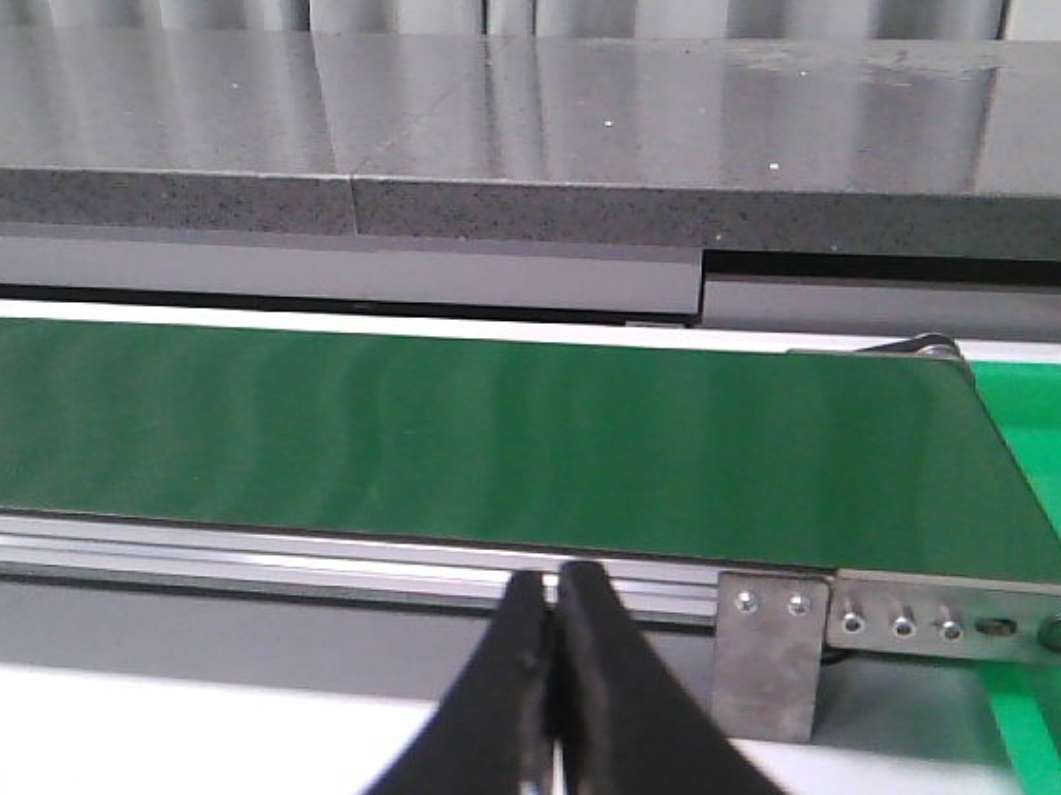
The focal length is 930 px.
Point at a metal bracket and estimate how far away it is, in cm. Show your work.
Pixel: (771, 622)
Endpoints: (716, 651), (820, 660)
Apparent size = √((820 - 716)² + (660 - 651)²) = 104 px
Real size ≈ 3.3 cm
Distance = focal length × real size / apparent size = 930 × 3.3 / 104 = 29.5 cm
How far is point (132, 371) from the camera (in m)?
0.413
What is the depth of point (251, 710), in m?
0.336
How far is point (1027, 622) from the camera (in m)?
0.281
